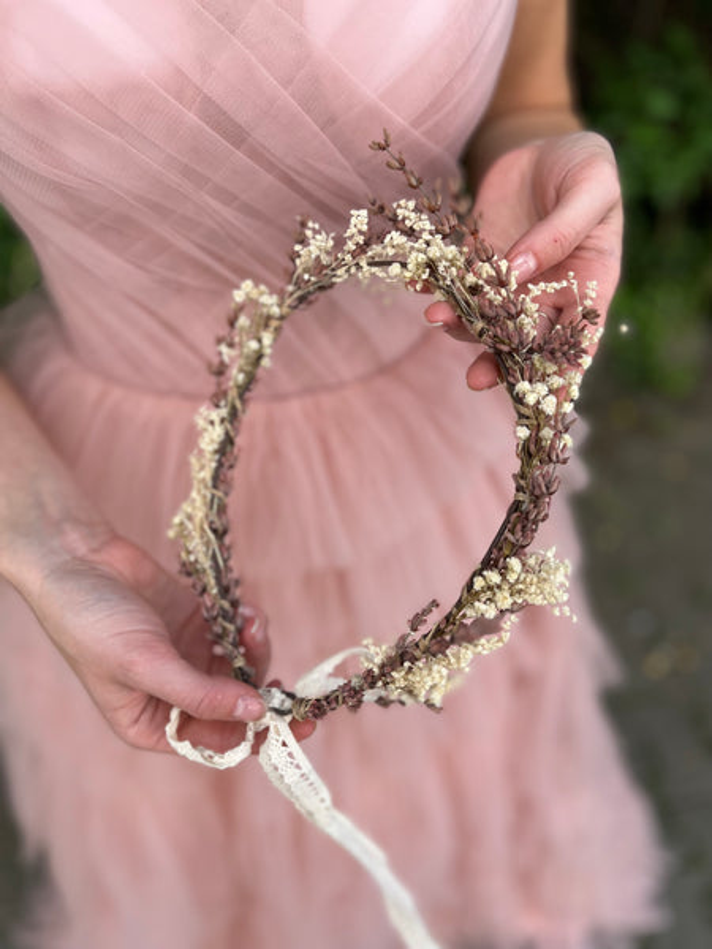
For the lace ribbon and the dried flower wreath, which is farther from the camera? lace ribbon
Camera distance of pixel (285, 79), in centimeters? 55.2
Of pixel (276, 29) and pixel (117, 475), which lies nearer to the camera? pixel (276, 29)
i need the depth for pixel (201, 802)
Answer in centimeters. 79.1
